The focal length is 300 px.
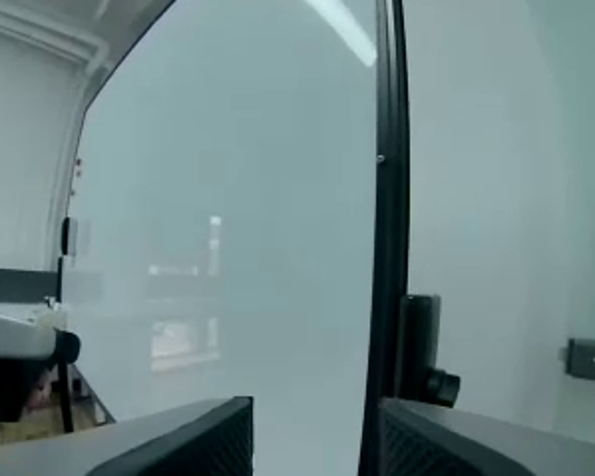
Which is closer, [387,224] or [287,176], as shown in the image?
[387,224]

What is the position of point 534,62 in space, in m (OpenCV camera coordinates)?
(0.526, -0.404, 0.510)

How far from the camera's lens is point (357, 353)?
0.664ft

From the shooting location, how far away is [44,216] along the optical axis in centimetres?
196.2

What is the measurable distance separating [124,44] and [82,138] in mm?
2352

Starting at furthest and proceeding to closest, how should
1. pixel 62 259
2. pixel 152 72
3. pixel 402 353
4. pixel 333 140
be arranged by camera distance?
pixel 62 259 > pixel 152 72 > pixel 333 140 > pixel 402 353

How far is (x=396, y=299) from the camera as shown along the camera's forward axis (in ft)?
0.603

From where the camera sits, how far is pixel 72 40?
1.871 m

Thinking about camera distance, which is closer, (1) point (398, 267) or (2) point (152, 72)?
(1) point (398, 267)

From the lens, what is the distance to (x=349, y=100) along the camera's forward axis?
233 mm

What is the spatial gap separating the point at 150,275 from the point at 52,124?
99.33 inches

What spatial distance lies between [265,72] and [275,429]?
1.196 ft

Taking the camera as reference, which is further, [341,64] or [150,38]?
[150,38]

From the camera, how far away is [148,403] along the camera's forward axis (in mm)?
426

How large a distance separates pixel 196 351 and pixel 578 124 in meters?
0.791

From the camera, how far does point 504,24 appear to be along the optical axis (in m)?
0.557

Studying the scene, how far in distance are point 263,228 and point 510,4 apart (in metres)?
0.852

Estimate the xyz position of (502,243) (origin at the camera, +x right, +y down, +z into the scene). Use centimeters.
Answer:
(41.8, 1.0, 53.7)

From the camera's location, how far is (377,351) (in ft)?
0.610

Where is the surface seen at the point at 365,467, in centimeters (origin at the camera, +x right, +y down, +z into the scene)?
(4.6, 16.3, 17.8)

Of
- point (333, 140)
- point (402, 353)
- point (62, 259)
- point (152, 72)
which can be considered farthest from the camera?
point (62, 259)

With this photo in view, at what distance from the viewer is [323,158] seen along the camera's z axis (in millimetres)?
245

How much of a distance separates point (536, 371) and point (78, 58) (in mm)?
3295
